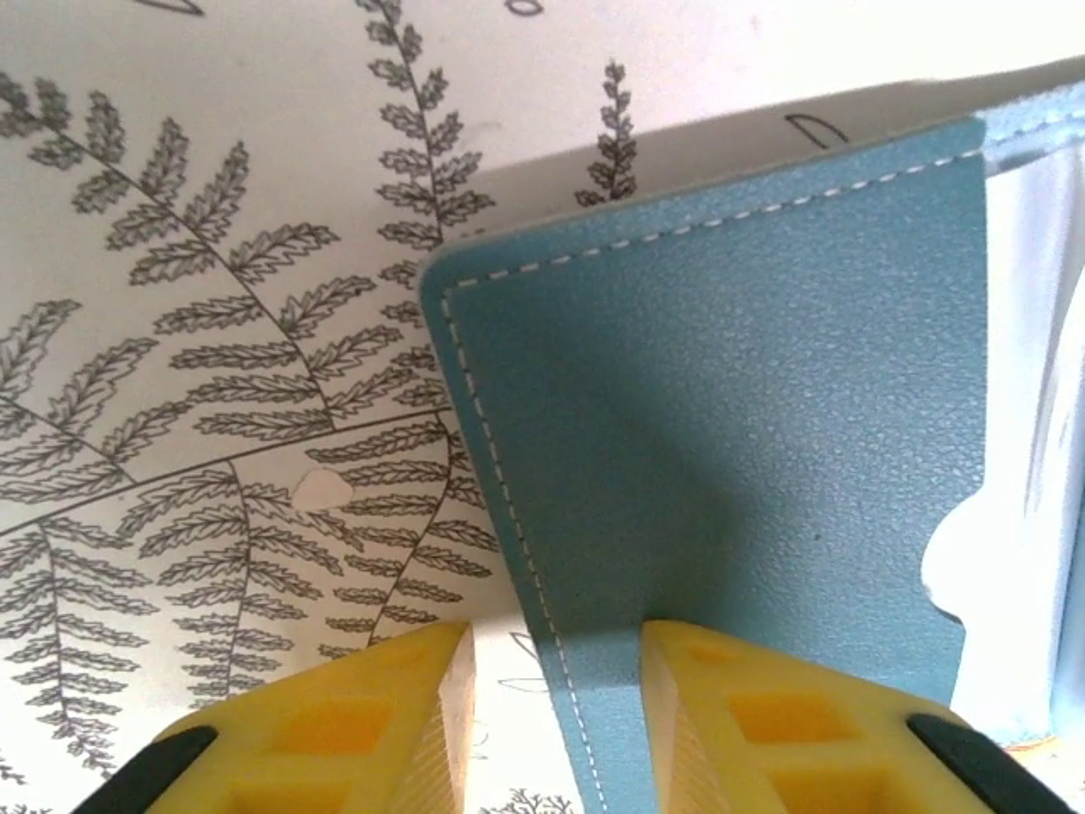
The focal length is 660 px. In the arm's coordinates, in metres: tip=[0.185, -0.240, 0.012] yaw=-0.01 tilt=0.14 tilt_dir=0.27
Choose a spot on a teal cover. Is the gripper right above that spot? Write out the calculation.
Teal cover: at (729, 426)
Spot straight below the gripper: (561, 649)
Error right in the picture ≈ 0.020 m
Error up in the picture ≈ 0.036 m
Picture right, in the arm's axes = (cos(yaw), sin(yaw)) = (cos(-0.01), sin(-0.01)) = (1.000, -0.010)
Picture up, in the arm's axes = (-sin(yaw), cos(yaw)) = (0.010, 1.000)
Move = error right × picture right + error up × picture up = 0.020 × (1.000, -0.010) + 0.036 × (0.010, 1.000) = (0.020, 0.036) m
Target = tip + move = (0.185, -0.240) + (0.020, 0.036) = (0.205, -0.204) m
Distance to move = √(0.020² + 0.036²) = 0.041 m
Lined up (within 0.02 m)? 0.041 ≥ 0.02, so no
